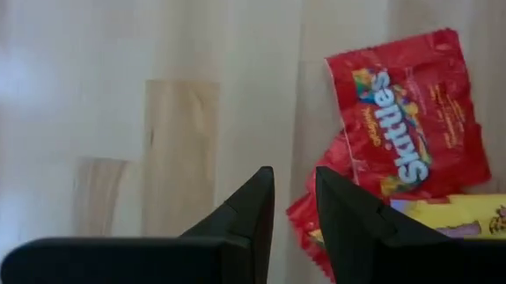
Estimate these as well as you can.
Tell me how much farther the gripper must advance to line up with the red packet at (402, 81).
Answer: 49 mm.
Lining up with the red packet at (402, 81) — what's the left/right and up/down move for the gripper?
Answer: Right 58 mm, then up 28 mm.
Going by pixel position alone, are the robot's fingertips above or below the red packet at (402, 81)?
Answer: Below.
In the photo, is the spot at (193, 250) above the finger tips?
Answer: No.
